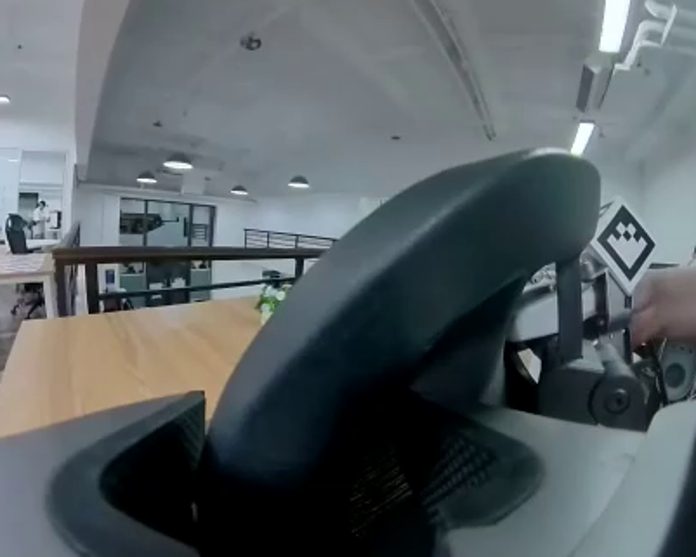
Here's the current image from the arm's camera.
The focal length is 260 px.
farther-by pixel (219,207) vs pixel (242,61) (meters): 4.48
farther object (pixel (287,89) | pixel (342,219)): pixel (342,219)
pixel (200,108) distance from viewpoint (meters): 3.89
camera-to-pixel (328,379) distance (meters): 0.08
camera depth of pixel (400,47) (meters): 2.71
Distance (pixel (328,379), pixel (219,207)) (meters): 8.55
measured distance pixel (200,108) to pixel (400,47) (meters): 3.68
